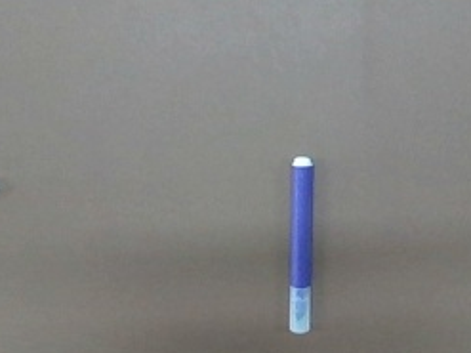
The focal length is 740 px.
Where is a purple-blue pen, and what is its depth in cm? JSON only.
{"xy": [304, 170], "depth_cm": 54.6}
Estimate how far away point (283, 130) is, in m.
0.548
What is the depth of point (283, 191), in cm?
55.4
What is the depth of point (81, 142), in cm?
55.9
